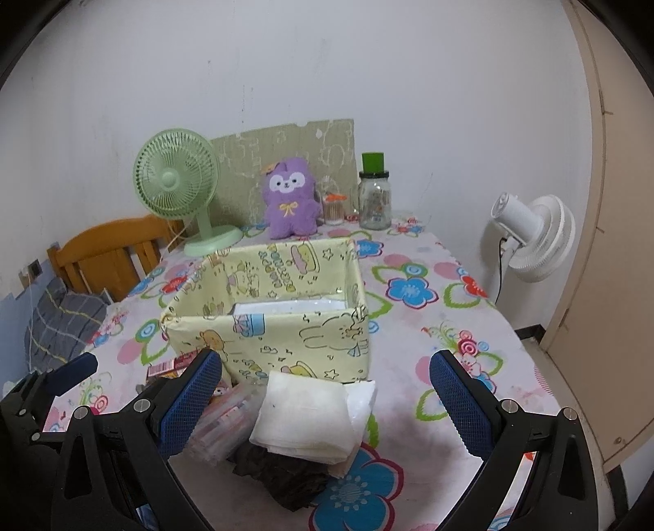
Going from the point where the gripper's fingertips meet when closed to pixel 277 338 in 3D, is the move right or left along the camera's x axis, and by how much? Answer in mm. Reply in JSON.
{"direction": "left", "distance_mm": 42}

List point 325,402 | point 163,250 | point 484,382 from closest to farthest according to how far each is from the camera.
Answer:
point 325,402 < point 484,382 < point 163,250

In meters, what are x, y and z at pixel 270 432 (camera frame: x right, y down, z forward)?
(-0.040, 0.113, 0.159)

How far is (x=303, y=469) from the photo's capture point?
0.15 meters

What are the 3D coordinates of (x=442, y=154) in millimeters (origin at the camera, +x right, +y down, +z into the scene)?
(354, -379, 632)

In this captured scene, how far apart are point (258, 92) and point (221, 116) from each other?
0.420 feet

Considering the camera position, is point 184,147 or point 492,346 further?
point 184,147

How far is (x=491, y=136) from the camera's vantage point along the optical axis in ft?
1.91

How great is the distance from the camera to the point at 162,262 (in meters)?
0.59

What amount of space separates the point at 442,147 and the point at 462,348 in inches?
24.60

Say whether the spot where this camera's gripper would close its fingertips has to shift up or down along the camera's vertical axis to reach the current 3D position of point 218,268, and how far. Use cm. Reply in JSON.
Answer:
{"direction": "up", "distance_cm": 5.2}

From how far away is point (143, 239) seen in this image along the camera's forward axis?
0.72m

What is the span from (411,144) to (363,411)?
0.69 metres

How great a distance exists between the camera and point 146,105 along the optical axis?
50.5 centimetres

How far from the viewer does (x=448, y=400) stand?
0.283ft

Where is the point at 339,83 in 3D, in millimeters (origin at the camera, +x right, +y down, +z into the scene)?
(41, -535, 534)

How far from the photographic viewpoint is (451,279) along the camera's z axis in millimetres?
396

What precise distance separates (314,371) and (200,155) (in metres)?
0.49

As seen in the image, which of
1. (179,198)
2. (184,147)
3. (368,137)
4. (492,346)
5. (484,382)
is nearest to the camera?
(484,382)

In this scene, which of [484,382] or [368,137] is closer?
[484,382]

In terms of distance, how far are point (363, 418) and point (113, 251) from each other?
105.3 cm

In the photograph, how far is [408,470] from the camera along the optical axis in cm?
15.9

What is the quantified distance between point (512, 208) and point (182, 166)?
83.8cm

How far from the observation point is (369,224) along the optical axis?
1.991 feet

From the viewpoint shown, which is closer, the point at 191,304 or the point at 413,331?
the point at 191,304

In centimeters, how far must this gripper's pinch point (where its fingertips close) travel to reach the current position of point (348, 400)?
11.3

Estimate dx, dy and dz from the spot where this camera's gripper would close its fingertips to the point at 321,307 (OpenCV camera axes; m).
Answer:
(-0.006, 0.002, 0.221)
